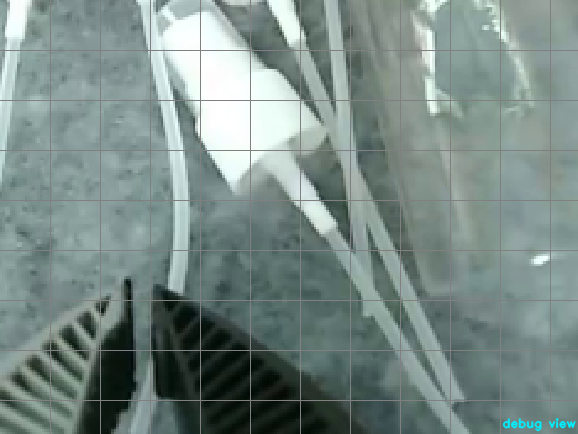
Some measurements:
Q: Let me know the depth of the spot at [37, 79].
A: approximately 0.152 metres
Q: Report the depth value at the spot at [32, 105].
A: approximately 0.151 metres
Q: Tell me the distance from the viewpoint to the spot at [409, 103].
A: approximately 0.155 metres
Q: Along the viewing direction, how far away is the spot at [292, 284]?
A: approximately 0.147 metres
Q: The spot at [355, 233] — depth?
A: approximately 0.150 metres
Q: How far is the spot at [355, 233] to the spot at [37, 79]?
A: approximately 0.076 metres
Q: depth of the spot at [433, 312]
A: approximately 0.148 metres
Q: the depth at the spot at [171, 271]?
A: approximately 0.145 metres
